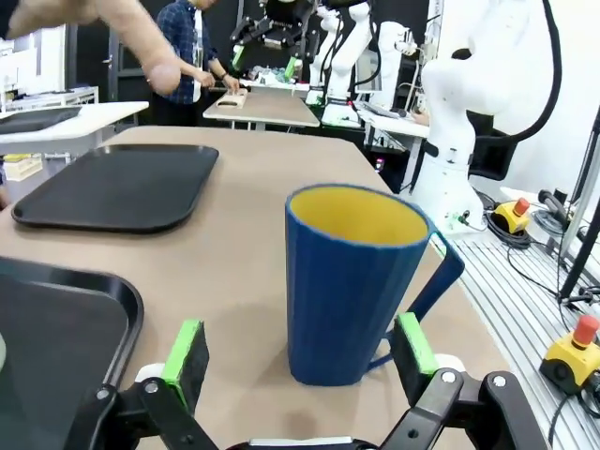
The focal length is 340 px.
Query: From where this photo was taken, how far away is the spot at pixel (332, 364) (cm)? A rough figure will do.
Result: 19
Query: I'd like to know the distance between the spot at pixel (439, 303) and the spot at pixel (530, 134). Give it in cm. A rough figure will do.
Result: 56
Query: Between the spot at pixel (533, 217) and the spot at pixel (347, 187), which is further from where the shot was taken?
Result: spot at pixel (533, 217)
Query: How much farther away does the spot at pixel (530, 134) sit than the spot at pixel (115, 203) (cm)? A rough figure will do.
Result: 21
Query: Estimate depth: the spot at pixel (553, 399). Give it in cm. A rough figure will do.
Result: 34
Query: Compute the depth of the spot at pixel (439, 303) in camera coordinates. Give it in cm. A rough figure will do.
Result: 30
Query: how far away is the spot at pixel (332, 364) from the spot at pixel (115, 203)
Give it in cm. A rough figure will do.
Result: 35
